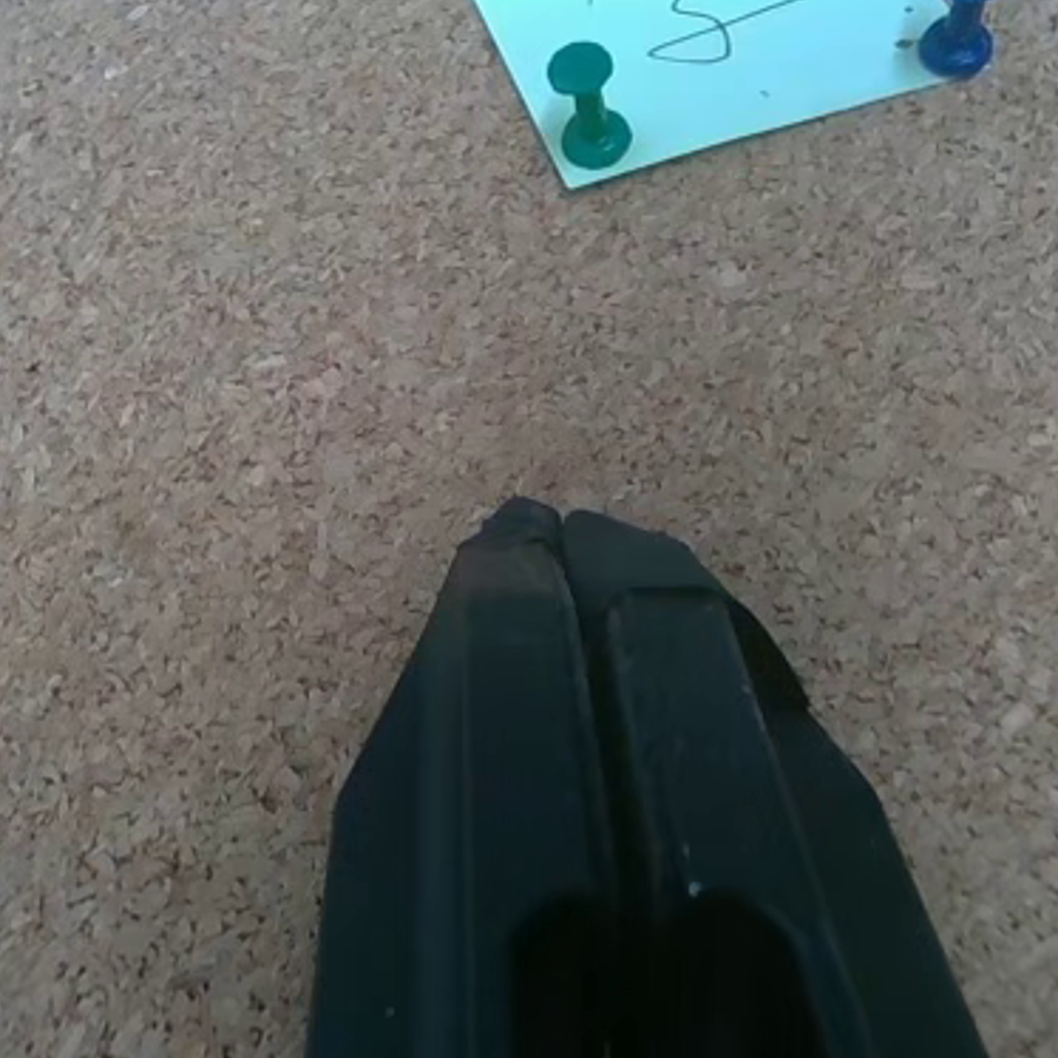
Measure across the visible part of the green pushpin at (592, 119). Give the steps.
Actual span ≈ 1.4 cm
Edge pixels: (578, 44), (602, 167)
Apparent span = √((602 − 578)² + (167 − 44)²) = 125 px
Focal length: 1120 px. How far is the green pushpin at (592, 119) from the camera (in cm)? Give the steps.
Distance = focal length × actual span / apparent span = 1120 × 1.4 / 125 = 12.5 cm
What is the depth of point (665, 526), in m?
0.106
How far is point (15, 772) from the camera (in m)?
0.104
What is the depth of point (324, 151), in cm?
13.2
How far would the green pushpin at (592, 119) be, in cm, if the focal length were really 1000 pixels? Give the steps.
Distance = focal length × actual span / apparent span = 1000 × 1.4 / 125 = 11.2 cm
